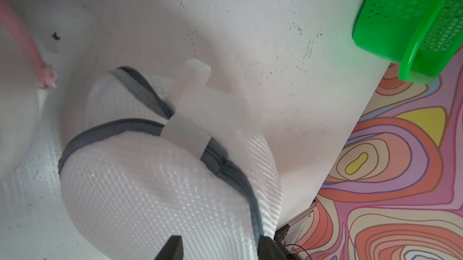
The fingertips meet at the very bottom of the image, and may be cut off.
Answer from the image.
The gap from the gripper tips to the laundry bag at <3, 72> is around 12 cm.
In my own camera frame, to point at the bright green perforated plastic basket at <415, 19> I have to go up.
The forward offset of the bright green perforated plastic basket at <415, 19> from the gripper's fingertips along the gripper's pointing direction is 21 cm.
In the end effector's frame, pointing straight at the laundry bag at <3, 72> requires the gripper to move up.
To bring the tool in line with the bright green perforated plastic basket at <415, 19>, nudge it right.
